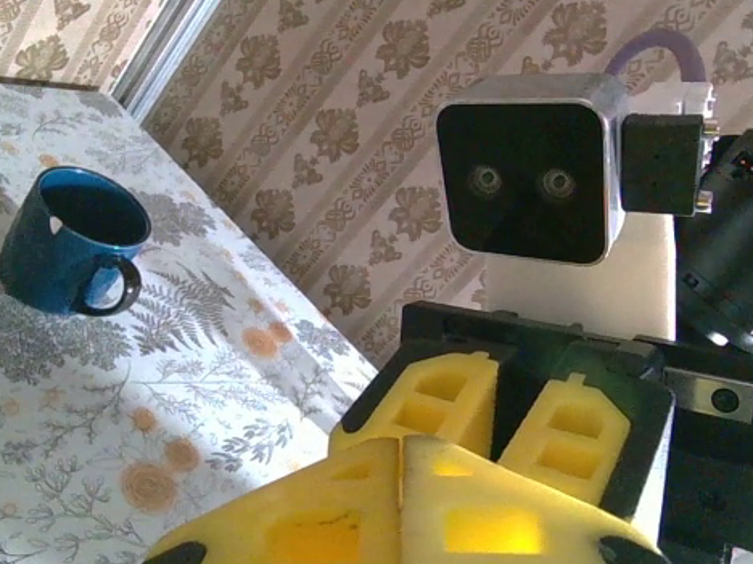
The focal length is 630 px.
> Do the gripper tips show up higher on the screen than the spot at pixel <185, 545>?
yes
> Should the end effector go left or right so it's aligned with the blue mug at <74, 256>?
left
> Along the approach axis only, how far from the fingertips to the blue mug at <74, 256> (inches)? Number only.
12.9
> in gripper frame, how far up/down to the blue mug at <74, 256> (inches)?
5.3 down
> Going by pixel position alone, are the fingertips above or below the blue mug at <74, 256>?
below
